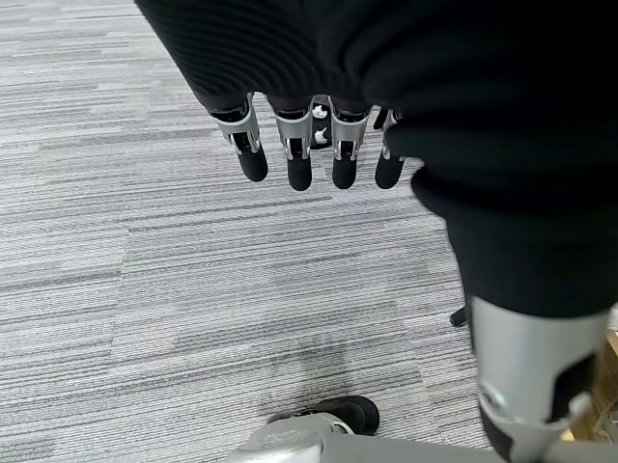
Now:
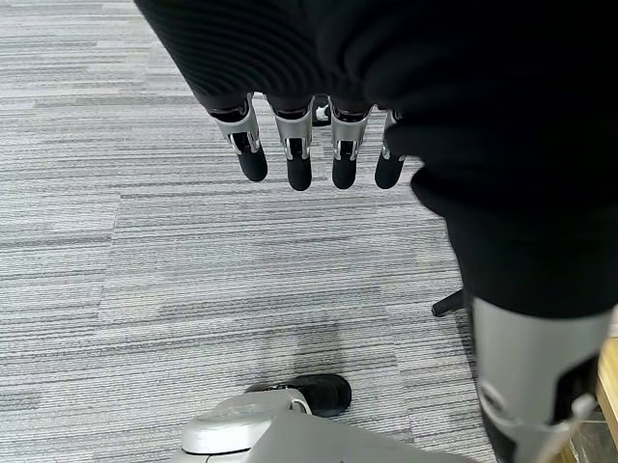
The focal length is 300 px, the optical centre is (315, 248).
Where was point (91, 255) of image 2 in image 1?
[101, 290]
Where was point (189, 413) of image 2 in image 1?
[211, 449]
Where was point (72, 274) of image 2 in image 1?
[83, 312]
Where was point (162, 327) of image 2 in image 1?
[178, 360]
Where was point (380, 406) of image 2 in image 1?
[410, 426]
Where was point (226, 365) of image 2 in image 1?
[246, 394]
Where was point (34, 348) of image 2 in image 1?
[46, 392]
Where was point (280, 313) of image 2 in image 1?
[297, 335]
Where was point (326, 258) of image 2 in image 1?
[339, 276]
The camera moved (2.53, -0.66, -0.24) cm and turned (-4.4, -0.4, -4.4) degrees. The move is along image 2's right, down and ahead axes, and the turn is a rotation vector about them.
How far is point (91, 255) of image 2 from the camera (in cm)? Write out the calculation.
Match in image 1: (101, 290)
Lens distortion: small
Without the rotation = (101, 290) rotated by (4.4, 0.4, 4.4) degrees = (104, 250)
Shift in x = 104 - 91 = 13 px
Pixels from centre = 104 - 315 = -211 px
Depth = (focal length * move right - pixels from centre * move ahead) / shift = (300 * 2.53 - (-211) * (-0.24)) / 13 = (759 - 50.64) / 13 = 708.36 / 13 = 54.5 cm
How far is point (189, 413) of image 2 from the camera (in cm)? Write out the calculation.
Match in image 1: (211, 449)
Lens distortion: small
Without the rotation = (211, 449) rotated by (4.4, 0.4, 4.4) degrees = (204, 409)
Shift in x = 204 - 189 = 15 px
Pixels from centre = 204 - 315 = -111 px
Depth = (focal length * move right - pixels from centre * move ahead) / shift = (300 * 2.53 - (-111) * (-0.24)) / 15 = (759 - 26.64) / 15 = 732.36 / 15 = 48.8 cm
